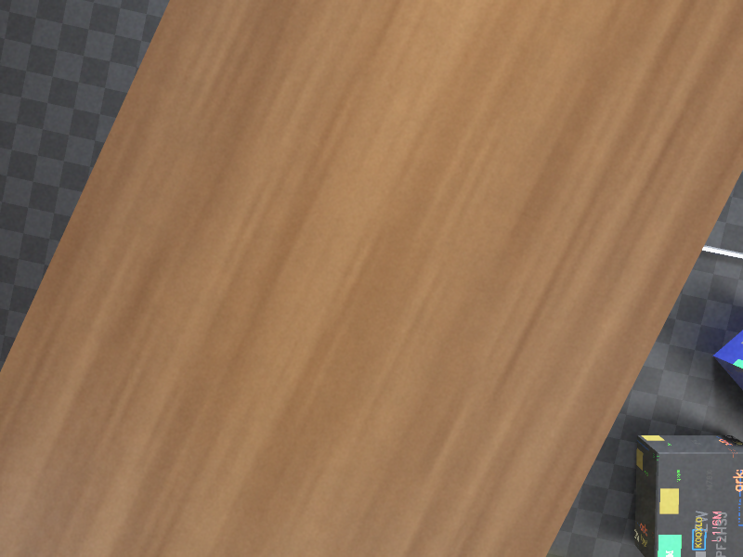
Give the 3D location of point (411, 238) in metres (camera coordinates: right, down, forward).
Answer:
(0.011, -0.011, 0.244)

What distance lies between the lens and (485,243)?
0.802 ft

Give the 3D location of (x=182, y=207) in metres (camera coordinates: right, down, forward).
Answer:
(-0.051, -0.019, 0.243)

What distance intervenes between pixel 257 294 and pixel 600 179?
97 mm

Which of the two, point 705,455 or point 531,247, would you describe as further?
point 705,455

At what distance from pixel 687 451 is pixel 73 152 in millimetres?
377

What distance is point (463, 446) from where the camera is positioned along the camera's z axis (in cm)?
24.9

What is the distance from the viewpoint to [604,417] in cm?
24.8

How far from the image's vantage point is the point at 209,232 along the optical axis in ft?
0.800

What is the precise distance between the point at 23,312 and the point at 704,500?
15.47 inches

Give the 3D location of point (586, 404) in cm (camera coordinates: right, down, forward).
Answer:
(5.9, 3.4, 24.8)

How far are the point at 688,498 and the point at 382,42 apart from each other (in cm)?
35.1

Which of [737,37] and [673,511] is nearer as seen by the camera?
[737,37]

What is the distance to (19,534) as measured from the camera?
250 millimetres

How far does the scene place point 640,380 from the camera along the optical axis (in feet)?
1.713

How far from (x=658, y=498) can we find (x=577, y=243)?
0.294 m

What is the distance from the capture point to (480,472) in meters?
0.249

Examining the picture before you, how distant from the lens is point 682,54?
241 millimetres

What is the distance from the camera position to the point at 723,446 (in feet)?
1.641

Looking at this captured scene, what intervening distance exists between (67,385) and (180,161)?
6.8cm
